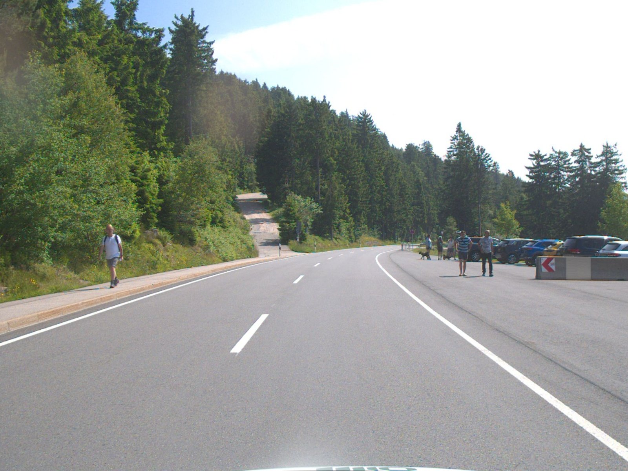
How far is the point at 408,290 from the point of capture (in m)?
17.8

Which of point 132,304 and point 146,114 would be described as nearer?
point 132,304

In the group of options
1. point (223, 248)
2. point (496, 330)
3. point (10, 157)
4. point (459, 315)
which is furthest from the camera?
point (223, 248)

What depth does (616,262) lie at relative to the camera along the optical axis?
76.3 ft

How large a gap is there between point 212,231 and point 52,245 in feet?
84.4

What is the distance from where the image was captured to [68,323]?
11.2 meters

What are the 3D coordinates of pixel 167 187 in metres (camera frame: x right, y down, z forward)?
(-8.75, -2.77, 38.29)

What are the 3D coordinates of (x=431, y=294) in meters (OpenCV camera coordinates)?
(3.07, 1.48, 16.49)

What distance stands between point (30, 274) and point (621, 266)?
2011cm

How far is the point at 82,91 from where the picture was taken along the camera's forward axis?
2362 centimetres

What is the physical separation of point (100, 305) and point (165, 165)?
102ft

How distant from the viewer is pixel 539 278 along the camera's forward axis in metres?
22.7

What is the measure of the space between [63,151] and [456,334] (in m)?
14.6

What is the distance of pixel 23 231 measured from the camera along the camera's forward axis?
19840 mm

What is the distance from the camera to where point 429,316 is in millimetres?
12147

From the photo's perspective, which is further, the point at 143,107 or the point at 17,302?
the point at 143,107

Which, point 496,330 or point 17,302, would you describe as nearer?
point 496,330

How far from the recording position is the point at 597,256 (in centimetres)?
2328

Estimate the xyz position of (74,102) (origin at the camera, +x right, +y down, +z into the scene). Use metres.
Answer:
(-7.43, -3.95, 19.89)

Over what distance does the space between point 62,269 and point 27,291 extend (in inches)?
164

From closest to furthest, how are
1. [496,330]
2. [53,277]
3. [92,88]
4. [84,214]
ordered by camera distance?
[496,330], [53,277], [84,214], [92,88]

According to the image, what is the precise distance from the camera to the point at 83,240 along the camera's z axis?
22.8 metres

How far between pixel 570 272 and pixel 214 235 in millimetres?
26901
